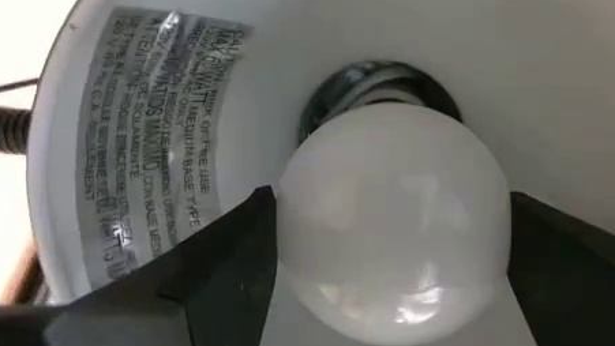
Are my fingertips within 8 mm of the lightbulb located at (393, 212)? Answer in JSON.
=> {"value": false}
